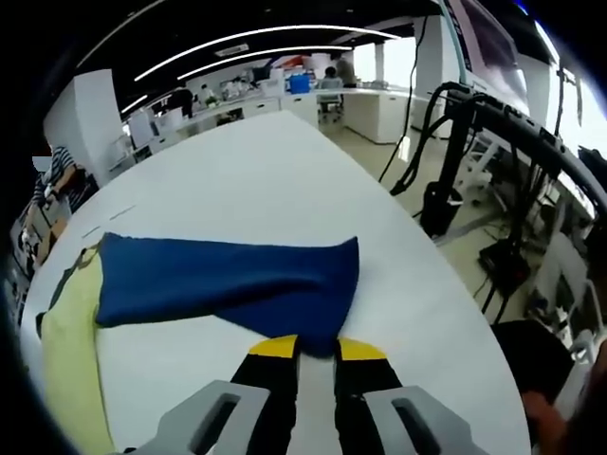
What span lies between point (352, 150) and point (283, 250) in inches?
94.05

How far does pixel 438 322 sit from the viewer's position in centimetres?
11.9

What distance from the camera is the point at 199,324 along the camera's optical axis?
0.133 metres

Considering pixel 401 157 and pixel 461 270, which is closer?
pixel 461 270

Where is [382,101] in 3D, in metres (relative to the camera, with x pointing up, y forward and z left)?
(1.713, 1.866, -0.831)

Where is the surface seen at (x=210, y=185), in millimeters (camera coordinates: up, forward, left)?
(97, 288, 169)

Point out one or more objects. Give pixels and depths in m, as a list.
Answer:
- blue sleeve [228, 280]: 0.155 m

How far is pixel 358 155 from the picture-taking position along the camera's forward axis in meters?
2.099

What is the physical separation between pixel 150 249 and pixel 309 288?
0.212 meters

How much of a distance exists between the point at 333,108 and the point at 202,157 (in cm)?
388.1

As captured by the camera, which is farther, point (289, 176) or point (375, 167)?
point (375, 167)

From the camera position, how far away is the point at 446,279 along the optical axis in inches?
5.65

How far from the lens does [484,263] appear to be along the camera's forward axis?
97.7 cm

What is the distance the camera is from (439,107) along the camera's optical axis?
2.094m

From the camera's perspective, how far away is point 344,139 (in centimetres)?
250.5

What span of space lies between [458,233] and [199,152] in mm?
1547

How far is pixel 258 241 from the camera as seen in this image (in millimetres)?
190

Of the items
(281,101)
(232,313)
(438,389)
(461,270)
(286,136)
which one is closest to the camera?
(438,389)
